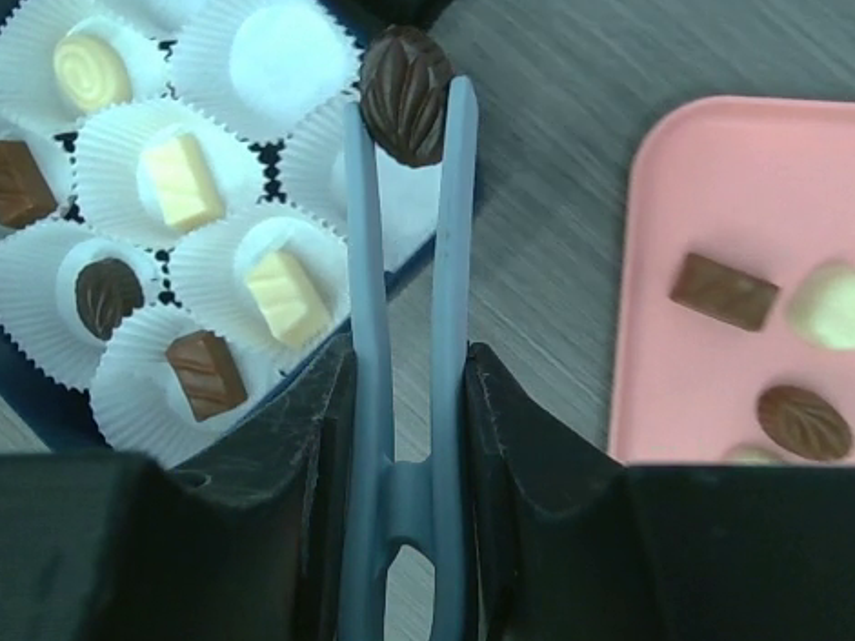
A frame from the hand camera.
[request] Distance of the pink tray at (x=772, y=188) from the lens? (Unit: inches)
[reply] 10.8 inches from the camera.
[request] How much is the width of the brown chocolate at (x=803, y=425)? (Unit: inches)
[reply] I'd put it at 0.9 inches.
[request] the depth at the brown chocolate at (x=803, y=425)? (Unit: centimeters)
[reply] The camera is 26.1 centimeters from the brown chocolate at (x=803, y=425).
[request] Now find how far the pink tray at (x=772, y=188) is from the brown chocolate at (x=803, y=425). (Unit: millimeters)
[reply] 90 millimeters or so.
